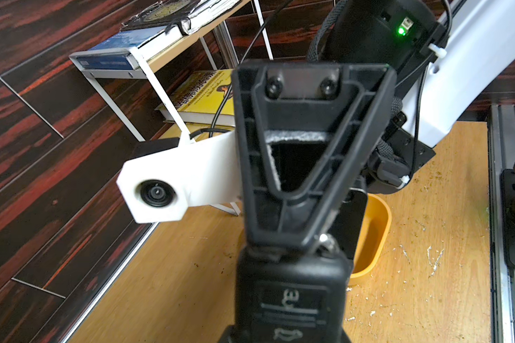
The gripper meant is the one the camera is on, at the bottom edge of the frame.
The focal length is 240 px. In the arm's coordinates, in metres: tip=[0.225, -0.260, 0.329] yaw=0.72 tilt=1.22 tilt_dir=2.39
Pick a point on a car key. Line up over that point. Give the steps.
Car key: pixel (288, 322)
Going straight down, the gripper lands at: (278, 333)
Error right in the picture ≈ 0.010 m
Error up in the picture ≈ -0.004 m
Picture right, in the arm's axes = (cos(yaw), sin(yaw)) = (cos(0.72), sin(0.72)) = (0.752, 0.659)
Picture up, in the arm's axes = (-sin(yaw), cos(yaw)) = (-0.659, 0.752)
Move = error right · picture right + error up · picture up = 0.010 · (0.752, 0.659) + (-0.004) · (-0.659, 0.752) = (0.010, 0.004) m
New position = tip + move = (0.225, -0.260) + (0.010, 0.004) = (0.235, -0.256) m
Length of the move = √(0.010² + 0.004²) = 0.011 m
Lined up already (within 0.02 m)? 0.011 < 0.02, so yes
